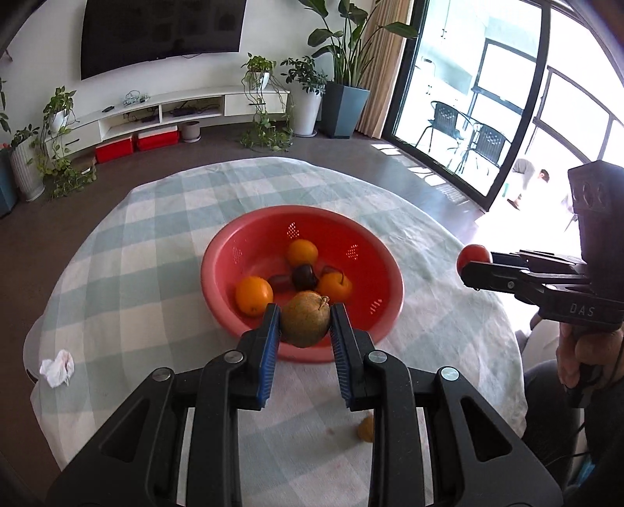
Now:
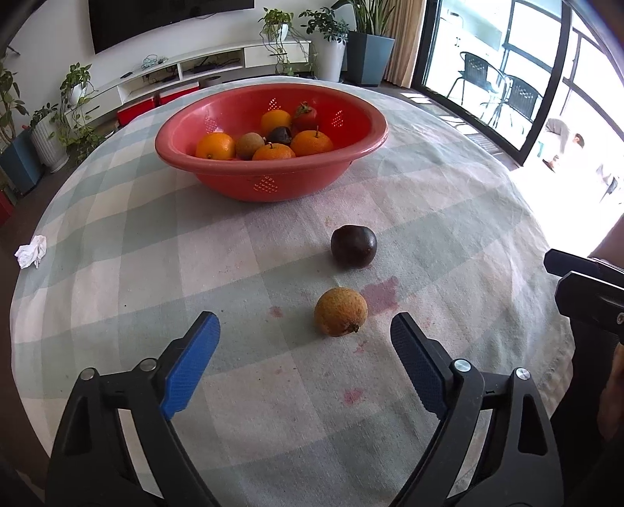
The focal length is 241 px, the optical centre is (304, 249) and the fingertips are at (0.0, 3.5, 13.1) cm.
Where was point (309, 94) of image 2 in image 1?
[326, 226]
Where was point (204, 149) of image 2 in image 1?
[247, 299]
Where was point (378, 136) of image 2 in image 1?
[399, 300]
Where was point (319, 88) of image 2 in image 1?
[336, 216]
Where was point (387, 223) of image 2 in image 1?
[393, 352]
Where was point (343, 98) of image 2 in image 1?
[360, 233]
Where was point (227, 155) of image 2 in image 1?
[267, 302]
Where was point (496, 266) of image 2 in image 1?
[468, 366]
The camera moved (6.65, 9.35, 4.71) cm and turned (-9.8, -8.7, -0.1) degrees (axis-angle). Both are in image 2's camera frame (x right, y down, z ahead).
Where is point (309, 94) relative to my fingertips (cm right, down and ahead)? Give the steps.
Same point in image 1: (326, 226)
Lens distortion: too large to triangulate
Depth ≈ 23.4 cm
Right of the camera ≈ 0.6 cm
Down from the camera ≈ -17.7 cm
From the fingertips = (right, down, depth) - fingertips = (0.6, -17.7, 23.4) - (0.0, 3.5, 13.1) = (0.6, -21.2, 10.3) cm
Between the fingers? no
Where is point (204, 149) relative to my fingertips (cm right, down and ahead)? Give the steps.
Same point in image 1: (247, 299)
Lens distortion: too large to triangulate
Depth ≈ 18.5 cm
Right of the camera ≈ -8.7 cm
Down from the camera ≈ -8.8 cm
From the fingertips = (right, down, depth) - fingertips = (-8.7, -8.8, 18.5) - (0.0, 3.5, 13.1) = (-8.7, -12.3, 5.4) cm
Between the fingers? no
